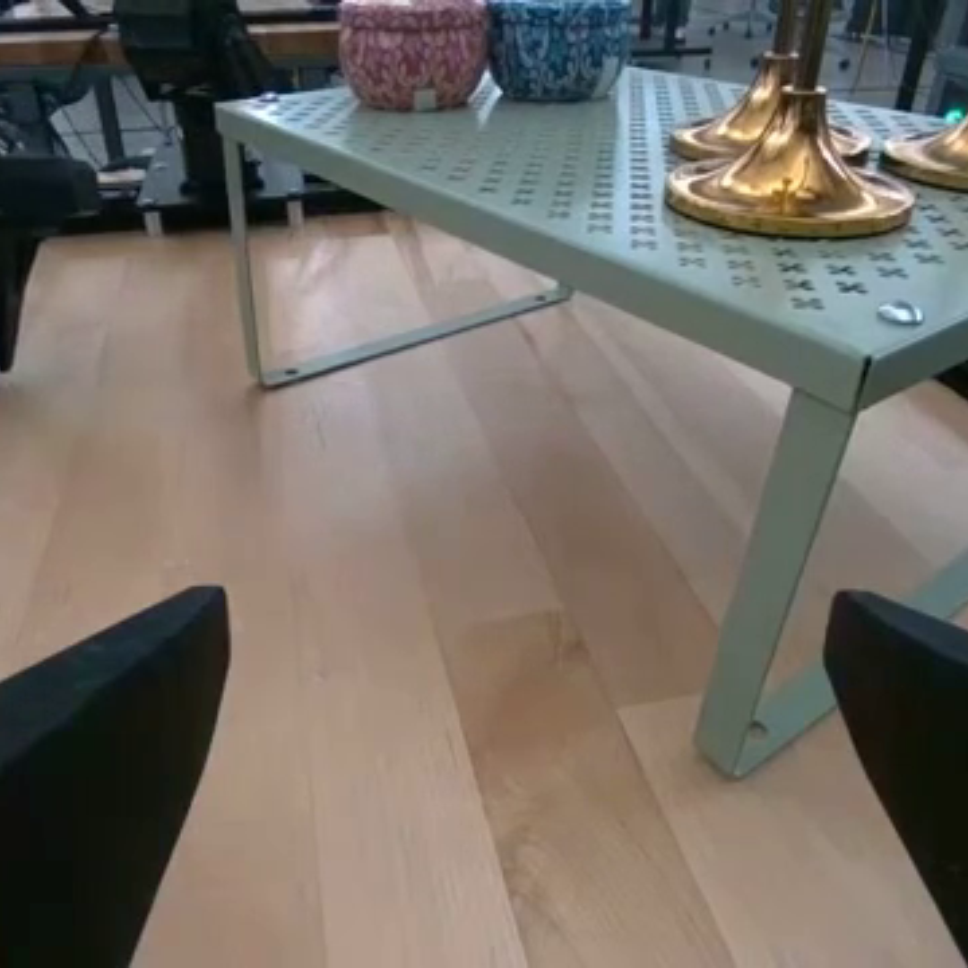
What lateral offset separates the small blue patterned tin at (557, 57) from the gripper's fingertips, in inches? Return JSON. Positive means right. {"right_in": 1.2}
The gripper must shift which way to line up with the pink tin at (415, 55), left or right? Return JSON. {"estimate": "left"}
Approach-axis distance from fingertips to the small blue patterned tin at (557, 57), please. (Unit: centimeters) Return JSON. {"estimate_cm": 30.8}
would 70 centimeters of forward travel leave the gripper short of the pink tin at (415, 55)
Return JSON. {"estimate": false}
